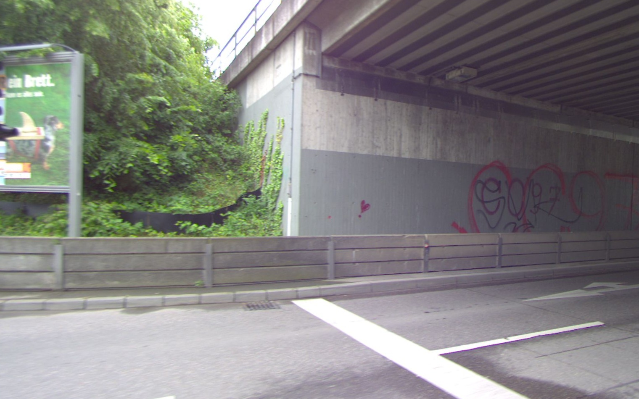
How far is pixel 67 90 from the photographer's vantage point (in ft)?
29.5

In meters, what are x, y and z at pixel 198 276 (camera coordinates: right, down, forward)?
(-1.92, 1.19, 6.74)

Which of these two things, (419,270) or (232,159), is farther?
(232,159)

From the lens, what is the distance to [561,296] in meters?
6.73

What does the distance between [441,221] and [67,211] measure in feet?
29.8

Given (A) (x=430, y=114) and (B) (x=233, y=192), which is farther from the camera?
(B) (x=233, y=192)

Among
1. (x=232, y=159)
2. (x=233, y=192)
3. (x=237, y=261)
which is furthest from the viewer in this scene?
(x=232, y=159)

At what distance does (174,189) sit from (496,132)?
381 inches

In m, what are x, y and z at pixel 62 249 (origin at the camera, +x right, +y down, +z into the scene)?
(-3.81, 0.72, 6.38)

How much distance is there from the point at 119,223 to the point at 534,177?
12240 millimetres

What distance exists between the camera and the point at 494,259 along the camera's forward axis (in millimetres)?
9182

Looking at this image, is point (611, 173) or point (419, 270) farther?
point (611, 173)

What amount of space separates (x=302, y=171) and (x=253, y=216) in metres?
2.29

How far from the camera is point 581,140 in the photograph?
46.5 ft

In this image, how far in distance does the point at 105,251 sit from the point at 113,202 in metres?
4.32

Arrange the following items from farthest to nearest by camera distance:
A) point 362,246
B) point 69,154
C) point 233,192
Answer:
point 233,192, point 69,154, point 362,246

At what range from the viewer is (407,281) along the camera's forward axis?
25.4 ft

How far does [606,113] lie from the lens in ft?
49.1

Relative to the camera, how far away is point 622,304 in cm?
626

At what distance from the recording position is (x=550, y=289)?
7.36 meters

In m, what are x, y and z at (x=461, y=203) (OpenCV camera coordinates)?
(4.18, 0.11, 11.91)

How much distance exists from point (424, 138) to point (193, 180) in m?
6.79

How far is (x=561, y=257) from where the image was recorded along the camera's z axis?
33.5 feet
